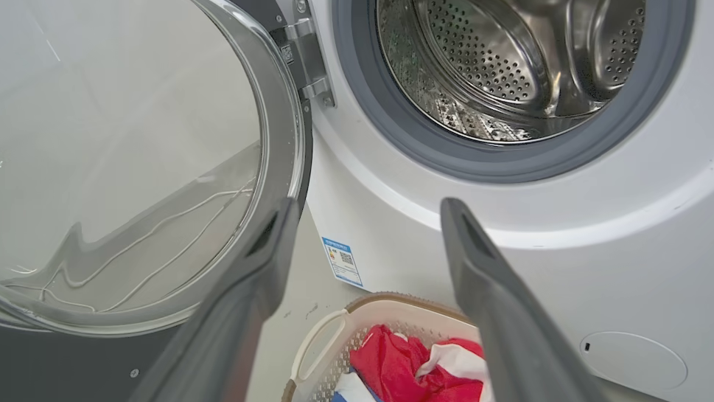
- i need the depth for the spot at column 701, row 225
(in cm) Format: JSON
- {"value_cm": 31.0}
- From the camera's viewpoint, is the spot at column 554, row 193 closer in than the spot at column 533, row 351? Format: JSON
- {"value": false}
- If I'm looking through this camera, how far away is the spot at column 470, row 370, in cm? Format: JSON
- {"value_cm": 47.1}
